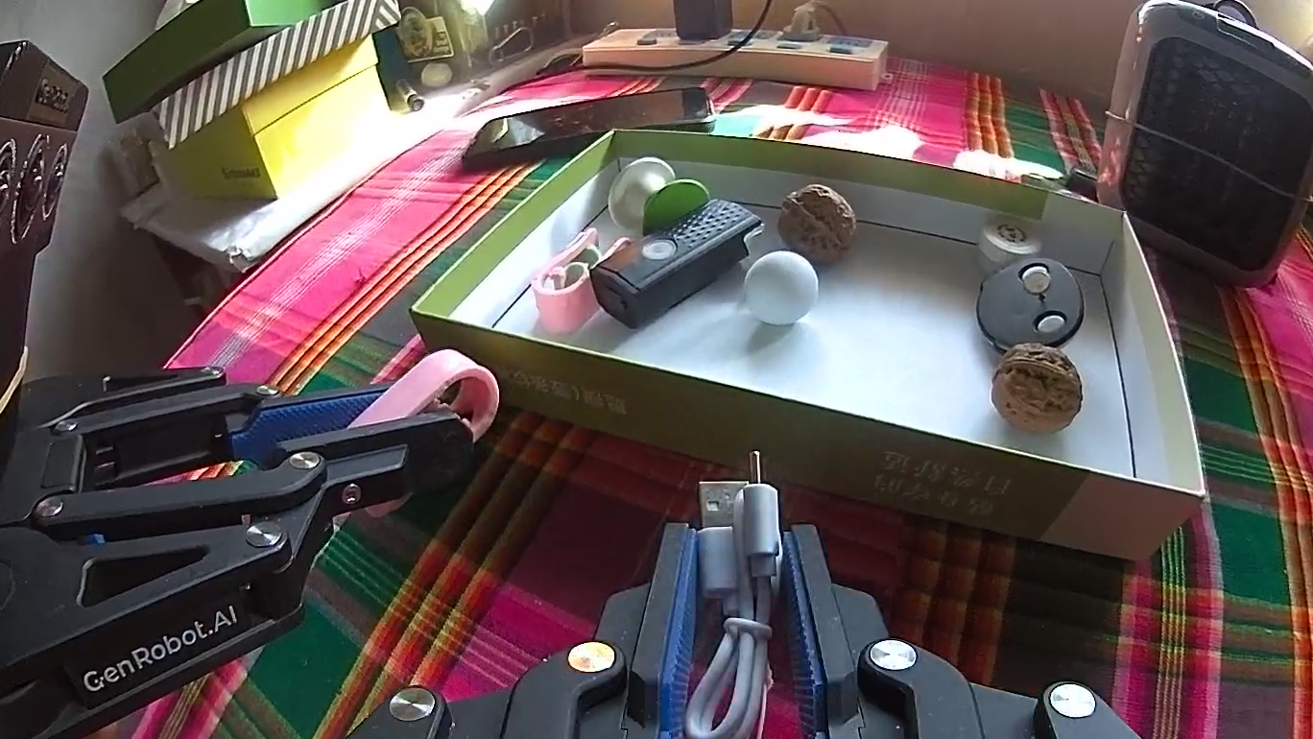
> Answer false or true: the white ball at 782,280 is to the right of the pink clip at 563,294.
true
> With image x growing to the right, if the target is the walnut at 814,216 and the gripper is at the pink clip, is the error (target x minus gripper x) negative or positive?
positive
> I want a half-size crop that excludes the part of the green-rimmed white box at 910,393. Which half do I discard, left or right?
right
